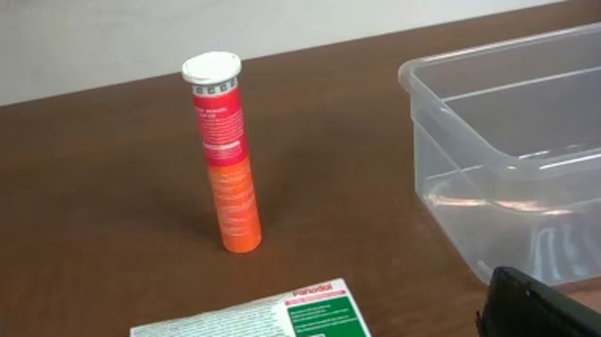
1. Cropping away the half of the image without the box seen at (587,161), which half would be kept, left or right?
right
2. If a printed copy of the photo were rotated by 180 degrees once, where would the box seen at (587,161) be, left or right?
left
